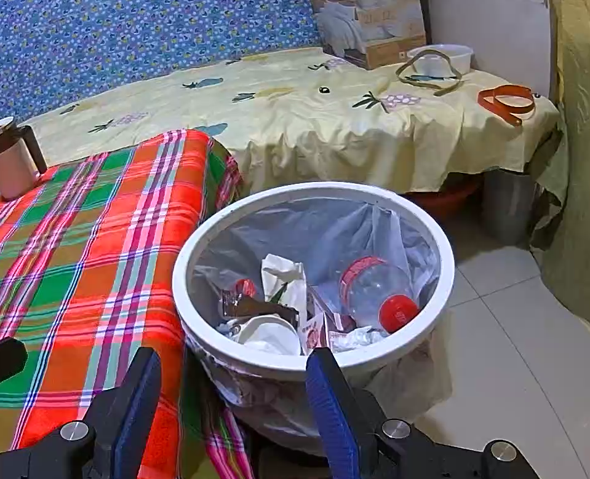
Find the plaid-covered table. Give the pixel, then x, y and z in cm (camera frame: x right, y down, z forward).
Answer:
(67, 281), at (-22.2, 4.0, 32.5)

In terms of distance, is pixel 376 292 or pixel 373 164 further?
pixel 373 164

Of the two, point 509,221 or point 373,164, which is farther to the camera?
point 509,221

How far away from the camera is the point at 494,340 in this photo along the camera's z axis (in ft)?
2.645

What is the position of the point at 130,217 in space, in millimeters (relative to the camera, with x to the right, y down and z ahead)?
(-187, -27, 406)

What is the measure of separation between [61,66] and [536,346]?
1947 mm

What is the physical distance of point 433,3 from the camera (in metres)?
1.174

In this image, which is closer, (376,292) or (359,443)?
(359,443)

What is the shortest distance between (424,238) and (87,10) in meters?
1.600

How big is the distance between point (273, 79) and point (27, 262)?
3.398ft

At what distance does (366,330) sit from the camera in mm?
302

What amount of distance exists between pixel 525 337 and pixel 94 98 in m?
1.738

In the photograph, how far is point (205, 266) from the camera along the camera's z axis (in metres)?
0.355

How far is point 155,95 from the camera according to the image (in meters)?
1.266

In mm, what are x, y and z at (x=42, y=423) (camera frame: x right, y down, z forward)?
(-170, 128, 196)

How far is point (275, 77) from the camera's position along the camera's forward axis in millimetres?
1224

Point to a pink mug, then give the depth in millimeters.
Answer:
(9, 158), 491 millimeters

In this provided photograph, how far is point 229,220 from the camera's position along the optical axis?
38.7 cm

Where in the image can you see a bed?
[301, 121]

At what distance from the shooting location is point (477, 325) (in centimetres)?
85.1

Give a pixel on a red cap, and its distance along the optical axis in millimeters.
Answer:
[398,313], 266 millimeters

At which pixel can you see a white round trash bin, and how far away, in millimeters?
(446,250), 302 millimeters
